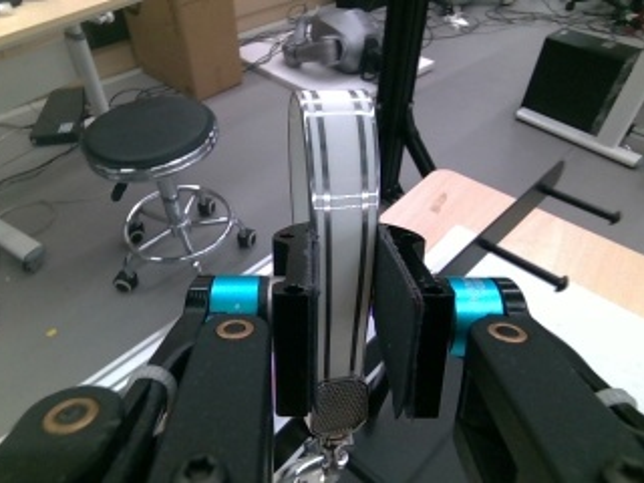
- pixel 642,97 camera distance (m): 1.7
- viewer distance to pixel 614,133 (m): 1.8
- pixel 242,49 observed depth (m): 2.4
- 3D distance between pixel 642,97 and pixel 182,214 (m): 1.7
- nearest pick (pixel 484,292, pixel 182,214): pixel 484,292
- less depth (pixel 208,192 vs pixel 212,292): pixel 212,292
